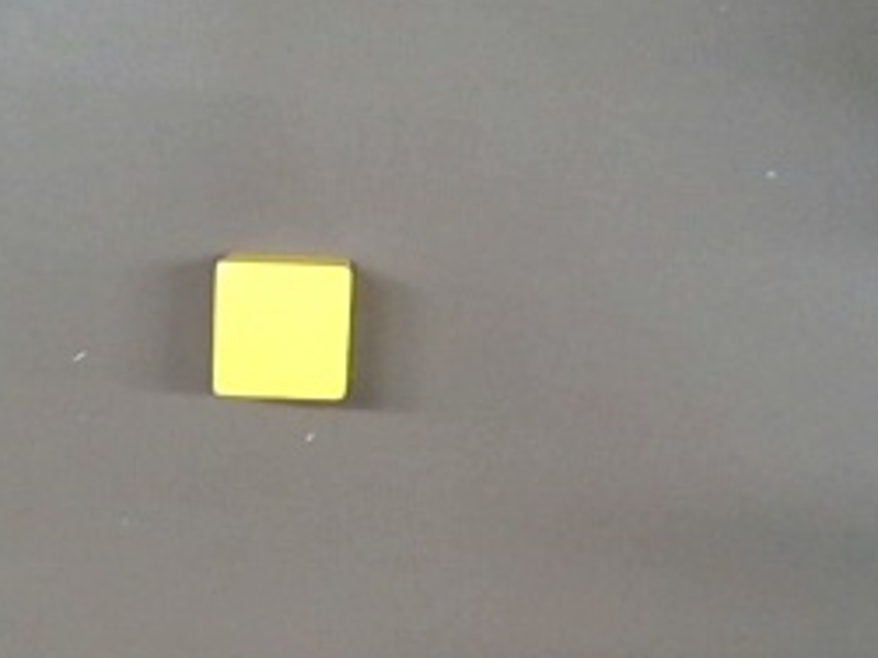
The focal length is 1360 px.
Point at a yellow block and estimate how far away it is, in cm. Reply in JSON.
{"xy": [281, 306], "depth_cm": 50.2}
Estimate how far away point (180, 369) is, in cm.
55.6
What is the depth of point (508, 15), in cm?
52.6
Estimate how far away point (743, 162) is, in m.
0.535
